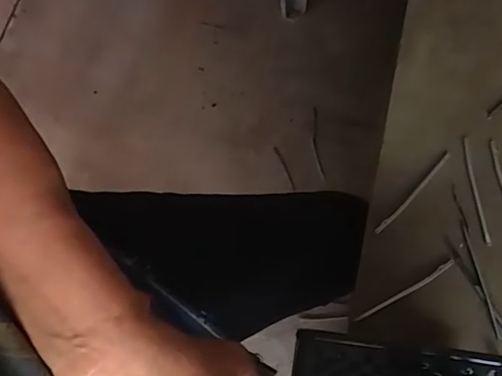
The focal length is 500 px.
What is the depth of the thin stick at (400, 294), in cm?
45.2
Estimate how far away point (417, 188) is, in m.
0.471
